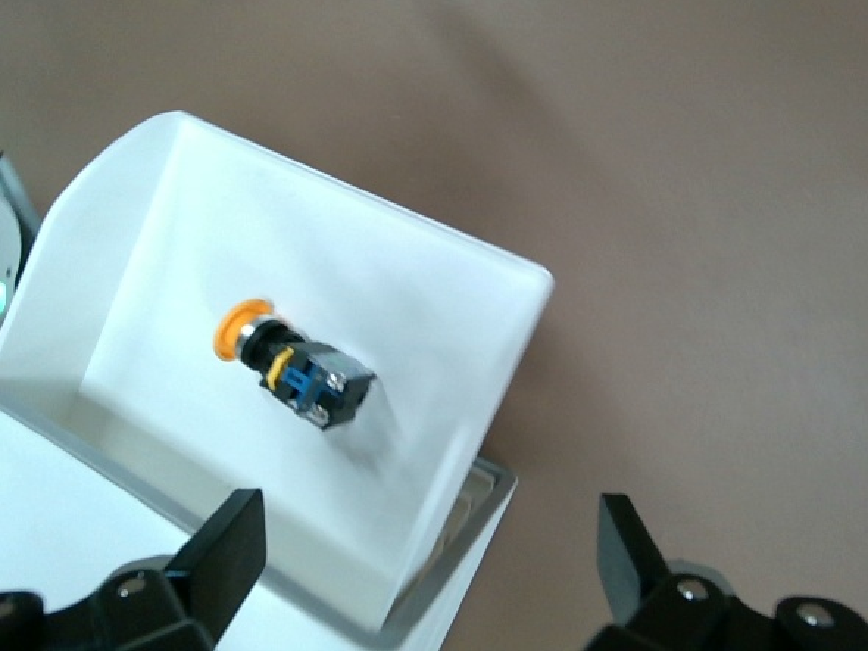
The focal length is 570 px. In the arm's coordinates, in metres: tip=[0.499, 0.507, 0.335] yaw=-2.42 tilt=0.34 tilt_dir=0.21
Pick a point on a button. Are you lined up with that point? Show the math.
Button: pixel (296, 371)
Spot straight below the gripper: (574, 387)
Gap right in the image ≈ -0.109 m
Gap up in the image ≈ 0.031 m
Image right, in the arm's axes = (cos(yaw), sin(yaw)) = (cos(-2.42), sin(-2.42)) = (-0.751, -0.661)
Image up, in the arm's axes = (-sin(yaw), cos(yaw)) = (0.661, -0.751)
Move = gap right · image right + gap up · image up = -0.109 · (-0.751, -0.661) + 0.031 · (0.661, -0.751) = (0.102, 0.049) m
New position = tip + move = (0.499, 0.507) + (0.102, 0.049) = (0.601, 0.556) m
Length of the move = √(0.102² + 0.049²) = 0.113 m
Lined up (within 0.02 m)? 0.113 ≥ 0.02, so no
